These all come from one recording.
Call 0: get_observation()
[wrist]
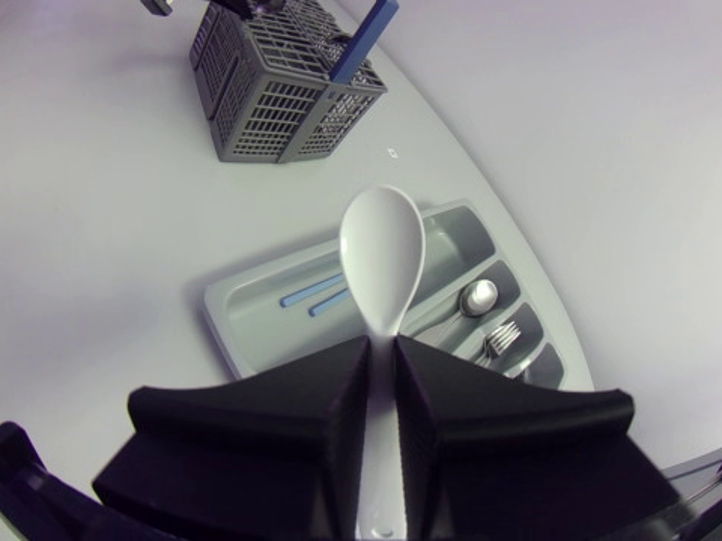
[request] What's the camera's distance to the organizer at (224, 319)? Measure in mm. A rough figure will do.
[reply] ~215 millimetres.
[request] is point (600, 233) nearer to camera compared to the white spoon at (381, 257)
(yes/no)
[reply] No.
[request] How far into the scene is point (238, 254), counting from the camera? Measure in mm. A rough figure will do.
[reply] ~278 millimetres.
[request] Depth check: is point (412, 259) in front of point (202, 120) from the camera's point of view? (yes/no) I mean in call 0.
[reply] Yes.
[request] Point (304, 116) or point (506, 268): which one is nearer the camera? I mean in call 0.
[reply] Point (304, 116).
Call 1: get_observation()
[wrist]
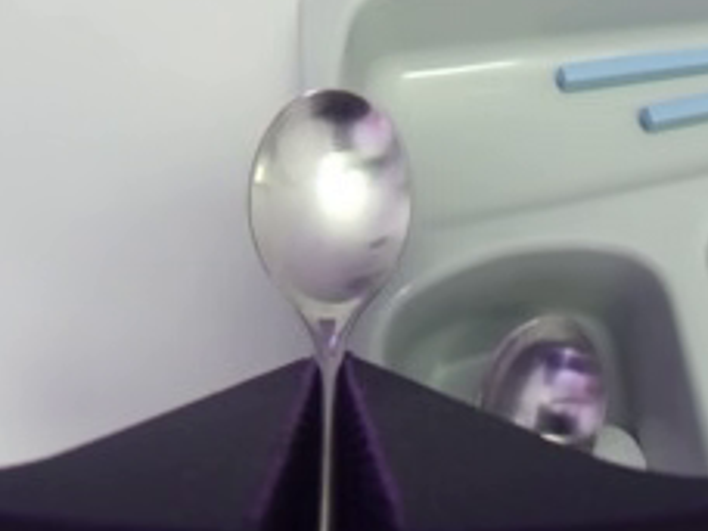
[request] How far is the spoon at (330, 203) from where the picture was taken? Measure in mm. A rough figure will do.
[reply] ~112 millimetres.
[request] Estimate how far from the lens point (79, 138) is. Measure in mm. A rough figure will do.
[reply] ~205 millimetres.
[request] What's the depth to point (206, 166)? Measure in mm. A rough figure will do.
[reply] ~196 millimetres.
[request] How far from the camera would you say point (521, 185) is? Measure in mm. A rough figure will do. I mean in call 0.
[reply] ~634 millimetres.
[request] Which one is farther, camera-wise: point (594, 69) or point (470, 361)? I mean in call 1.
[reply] Point (594, 69).
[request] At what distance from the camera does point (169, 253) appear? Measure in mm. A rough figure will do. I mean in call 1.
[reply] ~186 millimetres.
